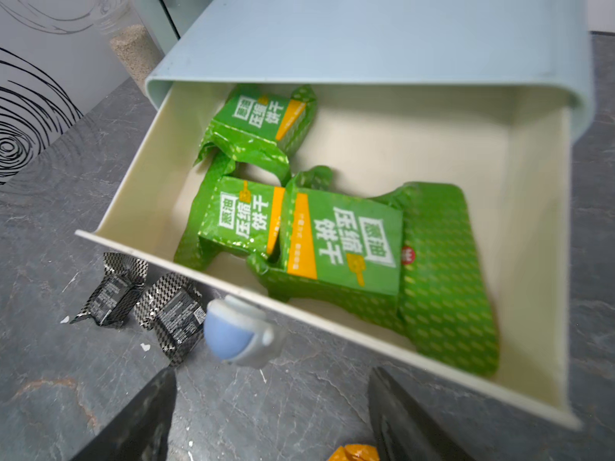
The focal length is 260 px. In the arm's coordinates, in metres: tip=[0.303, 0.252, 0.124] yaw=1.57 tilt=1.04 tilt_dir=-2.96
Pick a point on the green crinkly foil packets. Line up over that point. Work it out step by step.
Green crinkly foil packets: pixel (343, 235)
Spot straight below the gripper: (319, 389)
Offset right in the image ≈ 0.031 m
Offset up in the image ≈ 0.040 m
Image right, in the arm's axes = (cos(yaw), sin(yaw)) = (cos(1.57), sin(1.57)) = (0.001, 1.000)
Image up, in the arm's axes = (-sin(yaw), cos(yaw)) = (-1.000, 0.001)
Move = offset right · image right + offset up · image up = 0.031 · (0.001, 1.000) + 0.040 · (-1.000, 0.001) = (-0.040, 0.031) m
New position = tip + move = (0.303, 0.252) + (-0.040, 0.031) = (0.263, 0.283) m
Length of the move = √((-0.040)² + 0.031²) = 0.051 m
Lined up already (within 0.02 m)? 0.051 ≥ 0.02, so no
